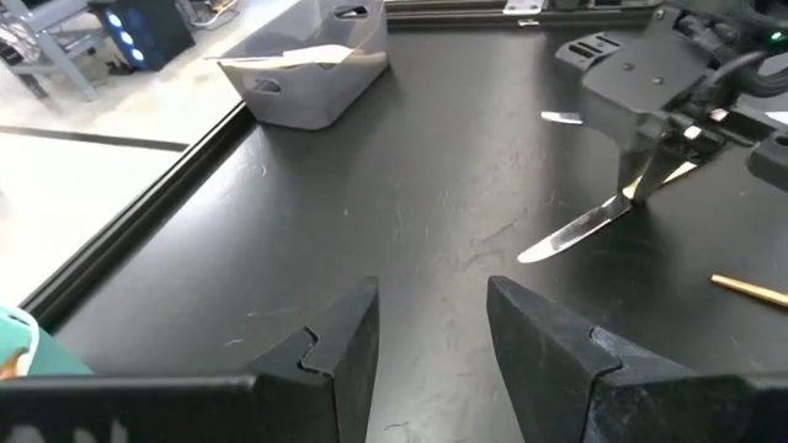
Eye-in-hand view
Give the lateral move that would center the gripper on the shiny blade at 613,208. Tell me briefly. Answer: Probably 6.4 inches to the right.
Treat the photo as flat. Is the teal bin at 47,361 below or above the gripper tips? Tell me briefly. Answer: In the photo, the teal bin at 47,361 is below the gripper tips.
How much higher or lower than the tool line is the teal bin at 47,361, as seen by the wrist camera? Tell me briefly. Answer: The teal bin is 4.2 inches down.
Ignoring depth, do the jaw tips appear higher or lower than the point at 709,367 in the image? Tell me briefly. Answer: The jaw tips are higher in the image.
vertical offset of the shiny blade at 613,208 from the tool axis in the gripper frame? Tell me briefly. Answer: Go 1.6 inches down.
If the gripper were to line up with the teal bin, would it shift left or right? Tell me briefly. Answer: Confirmed: left.
